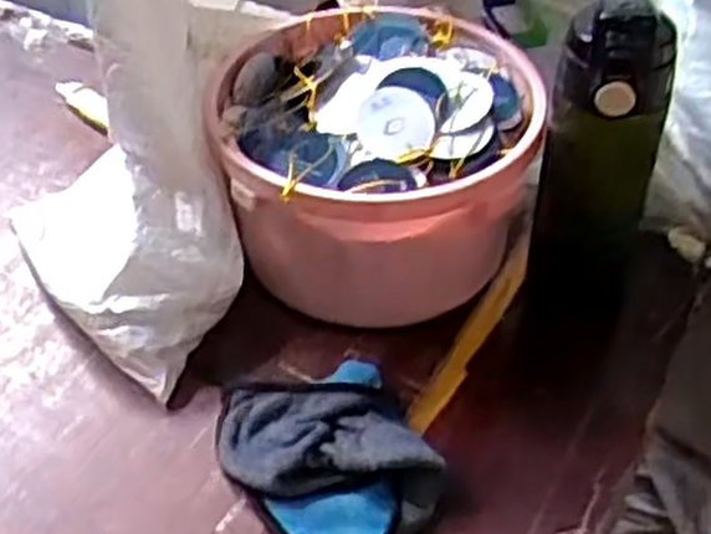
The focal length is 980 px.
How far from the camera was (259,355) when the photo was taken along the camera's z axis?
2.192ft

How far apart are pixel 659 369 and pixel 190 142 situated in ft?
1.144

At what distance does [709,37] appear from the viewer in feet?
2.100

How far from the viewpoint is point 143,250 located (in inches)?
24.96

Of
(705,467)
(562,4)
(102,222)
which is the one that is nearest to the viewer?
(102,222)

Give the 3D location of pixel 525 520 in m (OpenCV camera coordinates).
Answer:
(0.099, 0.149, 0.582)

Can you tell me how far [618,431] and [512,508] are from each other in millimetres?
97

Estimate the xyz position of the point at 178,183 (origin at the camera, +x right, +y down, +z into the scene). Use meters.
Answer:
(-0.116, -0.055, 0.640)

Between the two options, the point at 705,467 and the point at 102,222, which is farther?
the point at 705,467

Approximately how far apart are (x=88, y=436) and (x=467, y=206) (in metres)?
0.276

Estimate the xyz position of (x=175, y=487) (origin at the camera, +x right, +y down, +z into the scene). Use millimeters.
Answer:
(-109, 133, 589)

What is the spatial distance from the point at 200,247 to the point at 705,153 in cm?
32.9

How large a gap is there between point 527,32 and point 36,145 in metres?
0.516

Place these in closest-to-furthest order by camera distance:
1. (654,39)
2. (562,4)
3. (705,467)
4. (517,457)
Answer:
(654,39) < (517,457) < (705,467) < (562,4)

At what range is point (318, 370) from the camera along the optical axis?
0.658 m

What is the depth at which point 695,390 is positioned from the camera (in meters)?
0.868

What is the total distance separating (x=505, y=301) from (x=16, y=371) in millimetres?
338

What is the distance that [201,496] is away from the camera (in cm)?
58.6

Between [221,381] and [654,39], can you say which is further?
[221,381]

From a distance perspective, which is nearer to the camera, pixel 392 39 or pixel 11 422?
pixel 11 422

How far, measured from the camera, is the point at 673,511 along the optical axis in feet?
3.000

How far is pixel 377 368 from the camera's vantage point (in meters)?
0.634

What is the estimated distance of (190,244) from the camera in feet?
2.137
